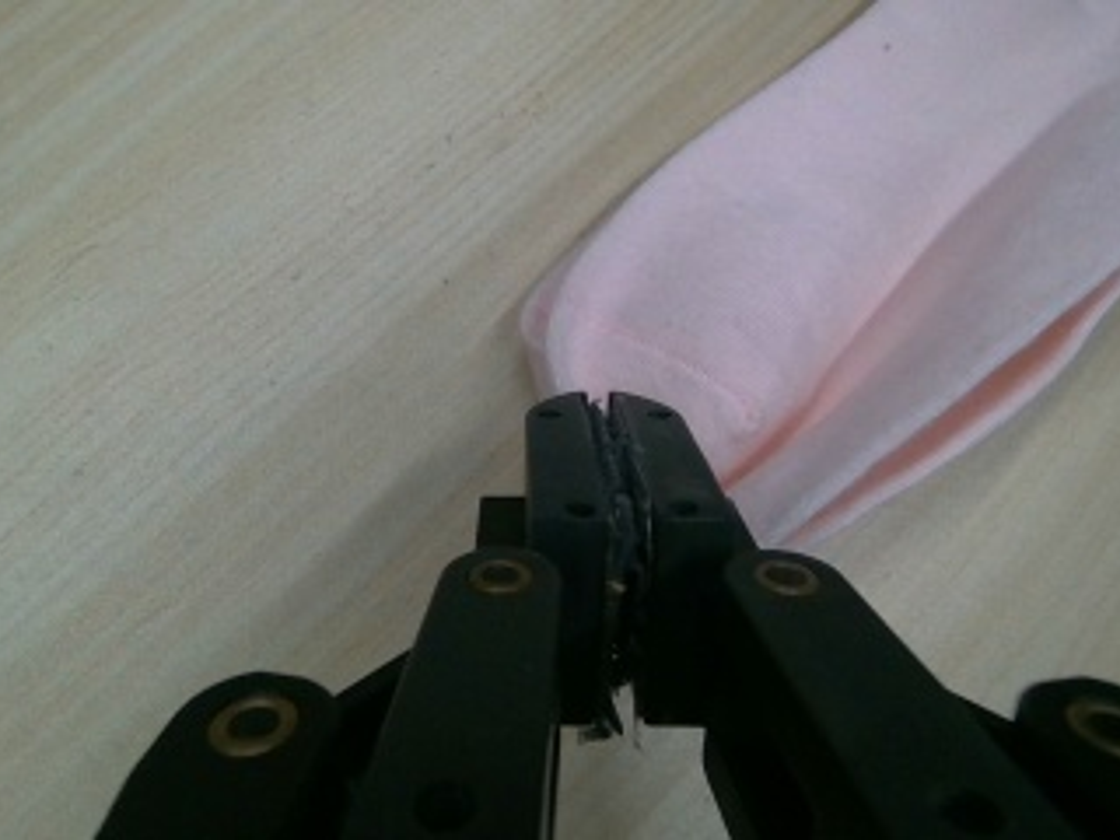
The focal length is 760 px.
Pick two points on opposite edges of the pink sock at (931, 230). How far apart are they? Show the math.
Real size ≈ 7.4 cm
Edges: (799, 72), (1050, 373)
Size in the image = √((1050 − 799)² + (373 − 72)²) = 392 px
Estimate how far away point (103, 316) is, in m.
0.12
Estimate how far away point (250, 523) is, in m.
0.12
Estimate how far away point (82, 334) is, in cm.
12.4
